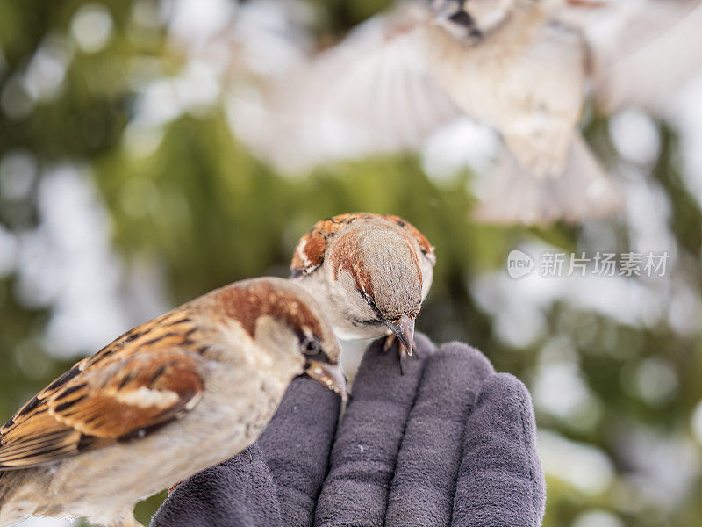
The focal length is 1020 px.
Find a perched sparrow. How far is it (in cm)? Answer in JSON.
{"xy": [366, 274], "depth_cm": 29.0}
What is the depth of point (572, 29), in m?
0.333
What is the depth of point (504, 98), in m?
0.332
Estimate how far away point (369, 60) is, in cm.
37.5
